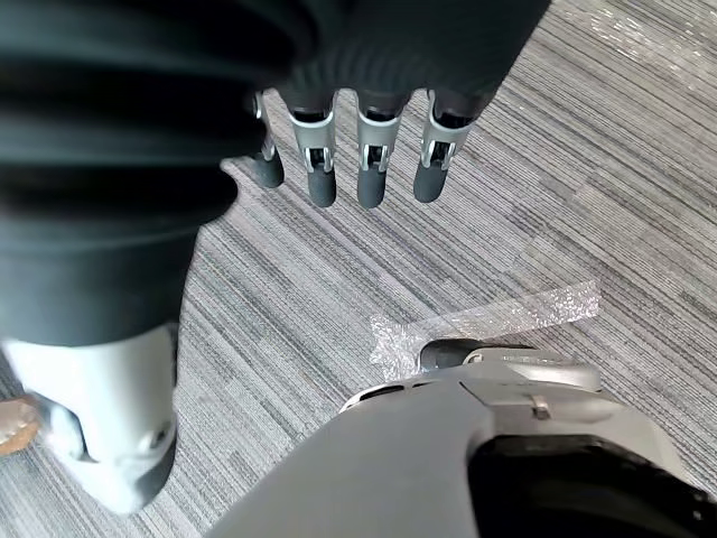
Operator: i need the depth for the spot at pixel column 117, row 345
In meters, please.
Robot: about 0.063 m
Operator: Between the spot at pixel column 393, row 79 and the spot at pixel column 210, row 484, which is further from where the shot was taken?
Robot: the spot at pixel column 210, row 484
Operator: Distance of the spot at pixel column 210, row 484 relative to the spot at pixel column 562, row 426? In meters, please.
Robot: about 0.675 m
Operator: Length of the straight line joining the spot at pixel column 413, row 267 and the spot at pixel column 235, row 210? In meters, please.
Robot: about 0.362 m
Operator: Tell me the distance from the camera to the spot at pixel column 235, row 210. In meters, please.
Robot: about 0.660 m
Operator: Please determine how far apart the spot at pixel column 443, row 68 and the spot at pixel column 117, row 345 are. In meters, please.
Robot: about 0.085 m
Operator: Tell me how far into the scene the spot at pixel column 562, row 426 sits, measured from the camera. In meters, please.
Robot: about 0.124 m
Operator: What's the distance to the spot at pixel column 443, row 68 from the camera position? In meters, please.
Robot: about 0.070 m
